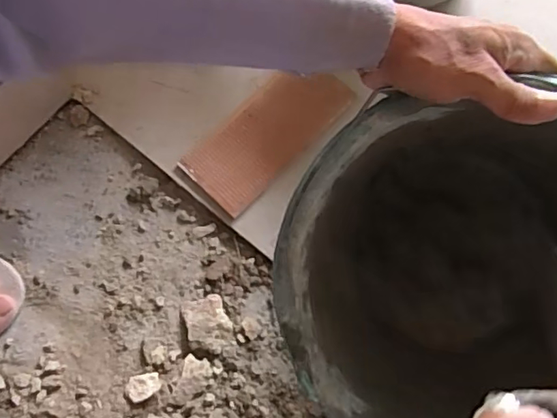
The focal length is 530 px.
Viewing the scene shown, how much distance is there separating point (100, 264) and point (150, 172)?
10.5 cm

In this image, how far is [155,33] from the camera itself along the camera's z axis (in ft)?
0.95

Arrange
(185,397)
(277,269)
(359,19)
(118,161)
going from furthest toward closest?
1. (118,161)
2. (185,397)
3. (277,269)
4. (359,19)

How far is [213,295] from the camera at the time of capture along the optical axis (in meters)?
0.53

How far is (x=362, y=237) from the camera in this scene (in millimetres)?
474

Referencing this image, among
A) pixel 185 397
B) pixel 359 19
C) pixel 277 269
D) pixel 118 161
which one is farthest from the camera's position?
pixel 118 161

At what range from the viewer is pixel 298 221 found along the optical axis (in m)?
0.35

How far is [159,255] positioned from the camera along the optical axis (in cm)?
54.7

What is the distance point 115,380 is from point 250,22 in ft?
1.22

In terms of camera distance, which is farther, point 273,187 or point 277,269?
point 273,187

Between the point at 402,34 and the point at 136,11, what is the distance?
0.493ft

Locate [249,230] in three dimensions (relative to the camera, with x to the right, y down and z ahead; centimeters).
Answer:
(-3.1, 1.9, 54.5)

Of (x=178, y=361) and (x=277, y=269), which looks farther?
(x=178, y=361)

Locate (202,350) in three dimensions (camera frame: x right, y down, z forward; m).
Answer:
(-0.073, 0.130, 0.515)

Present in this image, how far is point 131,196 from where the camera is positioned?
55.9 centimetres

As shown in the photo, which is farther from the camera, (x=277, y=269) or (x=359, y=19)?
(x=277, y=269)

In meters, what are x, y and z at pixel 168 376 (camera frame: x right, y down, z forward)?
(-0.103, 0.152, 0.511)

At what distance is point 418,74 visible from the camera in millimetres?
302

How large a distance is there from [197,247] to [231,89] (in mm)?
177

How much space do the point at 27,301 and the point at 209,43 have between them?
360 millimetres

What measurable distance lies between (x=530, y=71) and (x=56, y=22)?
275mm

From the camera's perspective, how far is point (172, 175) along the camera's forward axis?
557 millimetres

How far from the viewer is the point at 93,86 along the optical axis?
1.902 feet
